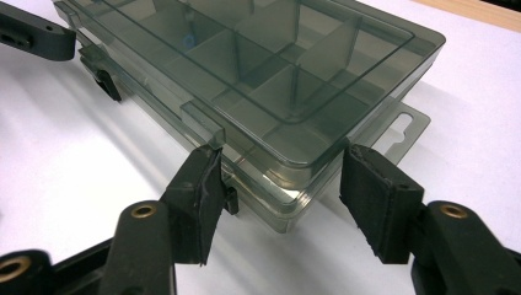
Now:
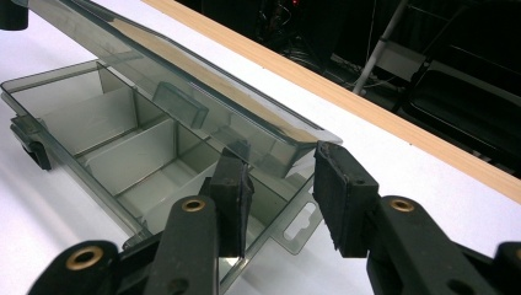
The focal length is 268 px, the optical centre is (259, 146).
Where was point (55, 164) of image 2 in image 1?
[124, 95]
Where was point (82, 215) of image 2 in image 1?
[153, 141]
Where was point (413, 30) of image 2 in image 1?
out of view
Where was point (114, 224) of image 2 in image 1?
[183, 148]
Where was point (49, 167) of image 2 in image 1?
[119, 98]
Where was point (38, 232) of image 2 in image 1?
[117, 157]
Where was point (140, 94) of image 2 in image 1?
[193, 9]
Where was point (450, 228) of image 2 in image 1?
out of view
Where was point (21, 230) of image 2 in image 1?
[104, 154]
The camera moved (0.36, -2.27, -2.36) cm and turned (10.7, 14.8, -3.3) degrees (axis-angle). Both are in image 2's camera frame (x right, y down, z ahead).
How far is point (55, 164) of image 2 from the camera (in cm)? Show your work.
In image 1: (124, 95)
Lens distortion: small
Corrected for the turn = (124, 95) rotated by (-10.7, -14.8, 3.3) degrees = (29, 130)
Parallax in y = 130 - 164 = -34 px
Pixels from centre = 130 - 146 = -16 px
Depth = (focal length × move down - pixels from centre × move ahead) / parallax = (268 × (-2.27) - (-16) × (-2.36)) / (-34) = (-608.36 - 37.76) / (-34) = -646.12 / (-34) = 19.0 cm
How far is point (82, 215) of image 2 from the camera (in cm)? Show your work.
In image 1: (153, 141)
Lens distortion: small
Corrected for the turn = (153, 141) rotated by (-10.7, -14.8, 3.3) degrees = (58, 185)
Parallax in y = 185 - 215 = -30 px
Pixels from centre = 185 - 146 = 39 px
Depth = (focal length × move down - pixels from centre × move ahead) / parallax = (268 × (-2.27) - 39 × (-2.36)) / (-30) = (-608.36 - (-92.04)) / (-30) = -516.32 / (-30) = 17.2 cm
